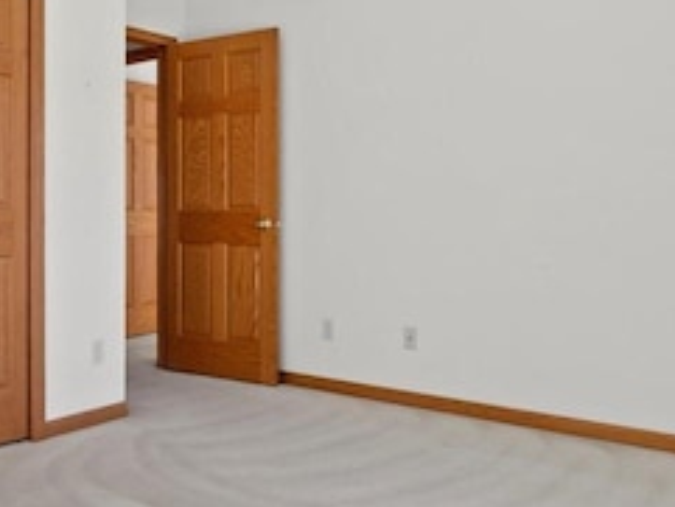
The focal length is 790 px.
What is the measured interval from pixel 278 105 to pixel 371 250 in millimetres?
1081

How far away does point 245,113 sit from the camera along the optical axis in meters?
4.85

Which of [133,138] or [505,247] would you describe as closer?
[505,247]

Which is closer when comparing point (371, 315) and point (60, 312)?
point (60, 312)

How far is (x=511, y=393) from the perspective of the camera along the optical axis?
410 cm

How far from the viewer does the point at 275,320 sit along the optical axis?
4828 mm

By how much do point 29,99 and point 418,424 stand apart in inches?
96.3

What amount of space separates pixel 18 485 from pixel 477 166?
2651 mm

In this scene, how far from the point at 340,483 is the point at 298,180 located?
83.5 inches

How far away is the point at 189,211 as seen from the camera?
16.7ft

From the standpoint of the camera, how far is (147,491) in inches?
115

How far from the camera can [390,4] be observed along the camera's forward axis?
14.4 feet

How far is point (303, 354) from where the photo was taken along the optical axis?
4781 millimetres

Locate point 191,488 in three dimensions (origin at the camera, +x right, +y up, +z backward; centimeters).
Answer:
(-56, -88, -297)

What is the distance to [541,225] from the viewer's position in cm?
399

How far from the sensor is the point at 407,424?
4034mm

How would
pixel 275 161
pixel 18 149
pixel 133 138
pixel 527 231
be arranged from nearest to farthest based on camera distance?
pixel 18 149, pixel 527 231, pixel 275 161, pixel 133 138

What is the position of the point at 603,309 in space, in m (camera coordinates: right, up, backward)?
(1.20, -0.25, -3.85)

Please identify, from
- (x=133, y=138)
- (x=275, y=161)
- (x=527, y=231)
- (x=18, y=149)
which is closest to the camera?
(x=18, y=149)

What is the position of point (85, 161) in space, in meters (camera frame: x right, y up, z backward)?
(-1.25, 0.46, -3.74)

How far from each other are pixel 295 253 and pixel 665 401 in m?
2.10

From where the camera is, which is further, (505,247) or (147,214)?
(147,214)

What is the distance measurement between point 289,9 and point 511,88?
58.8 inches
